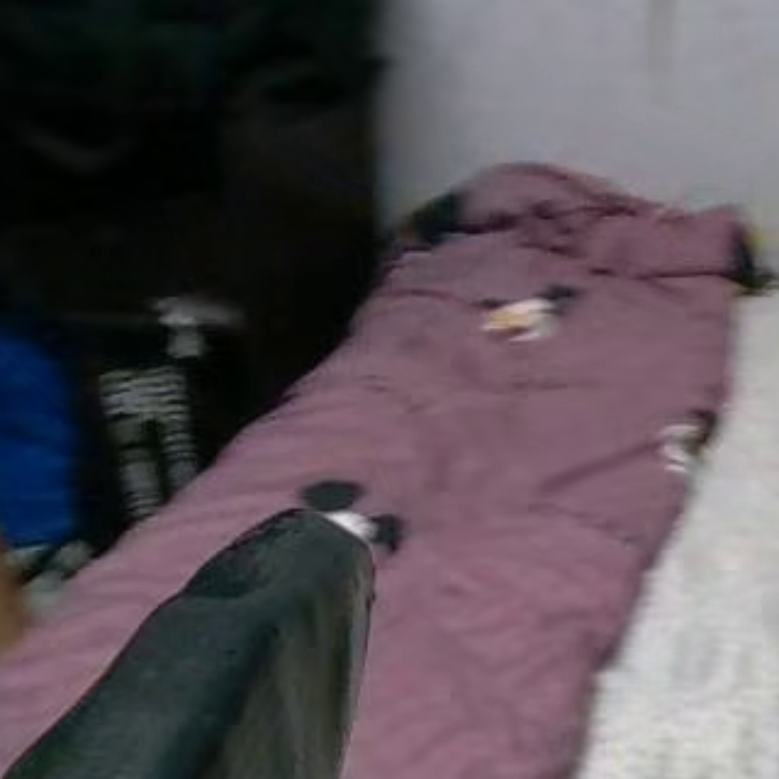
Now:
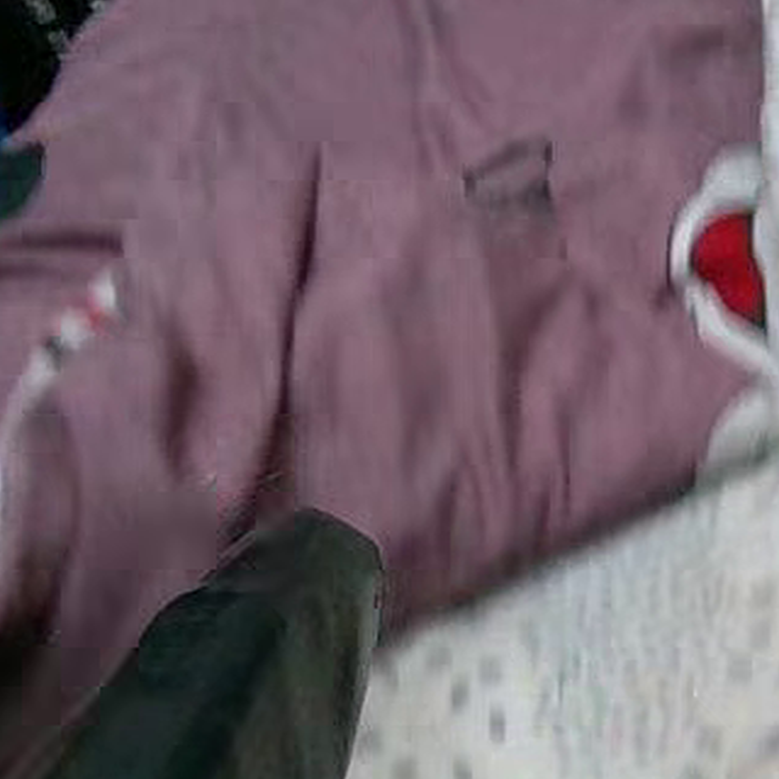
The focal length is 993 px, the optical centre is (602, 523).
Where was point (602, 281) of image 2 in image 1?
out of view
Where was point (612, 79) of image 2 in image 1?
out of view
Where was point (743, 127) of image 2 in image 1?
out of view
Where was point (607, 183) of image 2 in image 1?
out of view
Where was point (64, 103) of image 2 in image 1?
[24, 654]
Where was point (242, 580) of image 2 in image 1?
on the gripper
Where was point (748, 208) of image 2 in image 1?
out of view
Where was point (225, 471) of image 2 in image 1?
out of view
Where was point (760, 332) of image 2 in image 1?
out of view
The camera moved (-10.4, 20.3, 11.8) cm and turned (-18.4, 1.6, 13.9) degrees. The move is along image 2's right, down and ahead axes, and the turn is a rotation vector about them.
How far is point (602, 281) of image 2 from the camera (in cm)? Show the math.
In image 1: out of view, so can't triangulate
Depth by eye ≈ 36.2 cm
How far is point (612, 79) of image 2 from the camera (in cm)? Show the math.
In image 1: out of view, so can't triangulate
Depth by eye ≈ 44.7 cm
